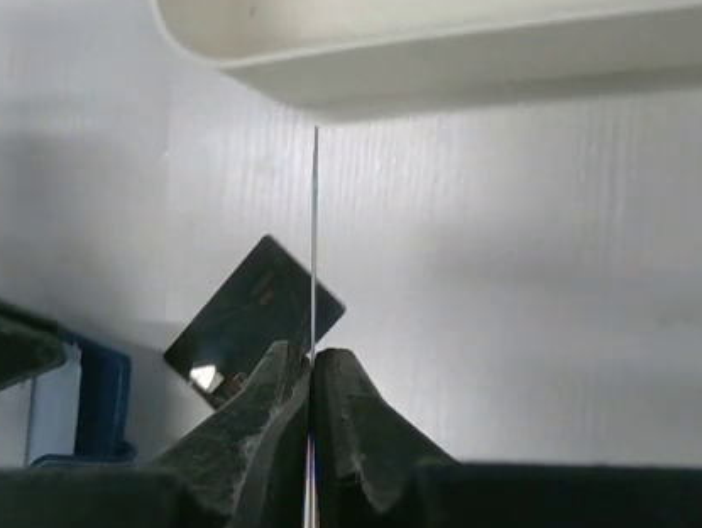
Euclidean the surface at column 112, row 461–the surface at column 428, row 479 (millimetres) = 300
3D dist the surface at column 648, row 439 to the surface at column 256, row 266 (millimetres) = 189
distance camera to the surface at column 428, row 479 (millimetres) = 33
